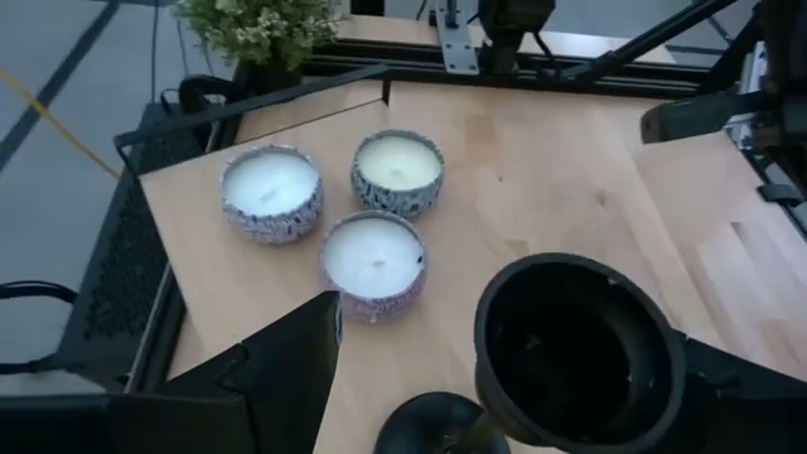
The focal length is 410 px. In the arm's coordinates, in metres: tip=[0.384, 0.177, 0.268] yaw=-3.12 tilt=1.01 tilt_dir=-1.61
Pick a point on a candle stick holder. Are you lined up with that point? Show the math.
Candle stick holder: at (272, 196)
Spot straight below the gripper: (406, 416)
Gap right in the picture ≈ -0.083 m
Gap up in the picture ≈ 0.113 m
Picture right, in the arm's axes = (cos(yaw), sin(yaw)) = (cos(-3.12), sin(-3.12)) = (-1.000, -0.022)
Picture up, in the arm's axes = (-sin(yaw), cos(yaw)) = (0.022, -1.000)
Move = gap right × picture right + gap up × picture up = -0.083 × (-1.000, -0.022) + 0.113 × (0.022, -1.000) = (0.085, -0.111) m
Goal = tip + move = (0.384, 0.177) + (0.085, -0.111) = (0.469, 0.066) m
Length of the move = √(0.085² + (-0.111)²) = 0.140 m
Lined up (within 0.02 m)? 0.140 ≥ 0.02, so no
